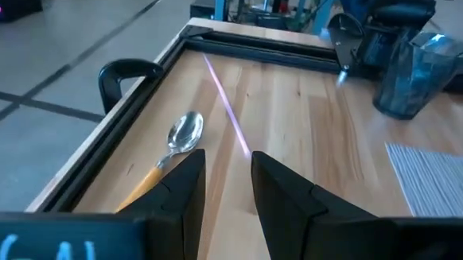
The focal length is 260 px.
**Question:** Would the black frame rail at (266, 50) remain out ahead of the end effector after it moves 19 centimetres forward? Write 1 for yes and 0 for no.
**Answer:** 1

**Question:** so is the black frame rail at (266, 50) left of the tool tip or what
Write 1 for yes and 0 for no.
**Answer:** 0

